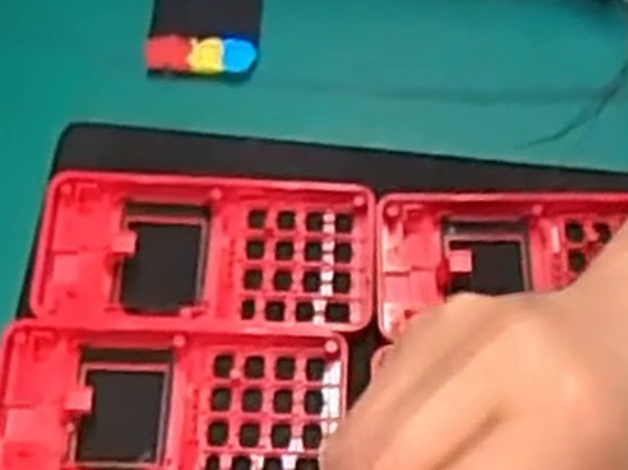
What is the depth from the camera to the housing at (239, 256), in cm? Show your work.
Opposite edges: (35, 245), (375, 260)
Physical size across the view ≈ 12.8 cm
Size in the image = √((375 − 35)² + (260 − 245)²) = 340 px
Focal length ≈ 1170 px
Depth = focal length × physical size / size in the image = 1170 × 12.8 / 340 = 44.0 cm
